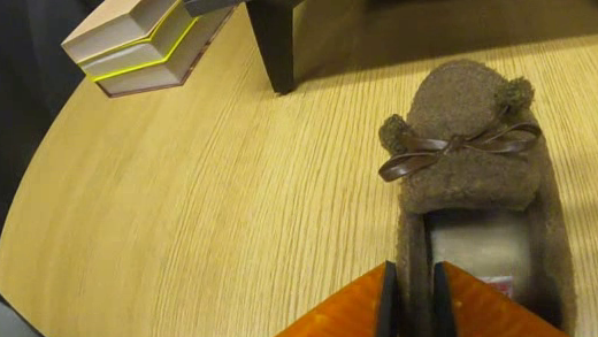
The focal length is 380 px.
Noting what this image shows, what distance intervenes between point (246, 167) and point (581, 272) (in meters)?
0.243

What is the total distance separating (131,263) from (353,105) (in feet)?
0.811

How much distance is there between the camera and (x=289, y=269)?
231mm

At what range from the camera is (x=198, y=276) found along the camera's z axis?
0.260 m

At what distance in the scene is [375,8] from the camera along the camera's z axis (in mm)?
354

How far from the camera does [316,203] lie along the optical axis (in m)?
0.249

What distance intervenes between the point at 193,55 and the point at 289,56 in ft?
0.614

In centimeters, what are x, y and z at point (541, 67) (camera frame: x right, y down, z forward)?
(17.5, -8.3, 22.6)

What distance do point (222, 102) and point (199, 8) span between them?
0.449ft

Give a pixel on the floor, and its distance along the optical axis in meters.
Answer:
[181,205], 0.307 meters

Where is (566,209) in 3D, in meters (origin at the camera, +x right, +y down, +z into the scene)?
(0.144, 0.032, 0.170)

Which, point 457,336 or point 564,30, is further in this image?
point 564,30

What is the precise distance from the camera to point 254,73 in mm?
371

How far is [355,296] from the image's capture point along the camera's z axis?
0.416 feet

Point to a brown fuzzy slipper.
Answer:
[468, 147]

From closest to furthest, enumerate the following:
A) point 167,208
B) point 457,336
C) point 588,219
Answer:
point 457,336 < point 588,219 < point 167,208

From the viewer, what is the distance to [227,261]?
255 millimetres

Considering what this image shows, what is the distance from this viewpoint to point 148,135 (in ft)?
1.288
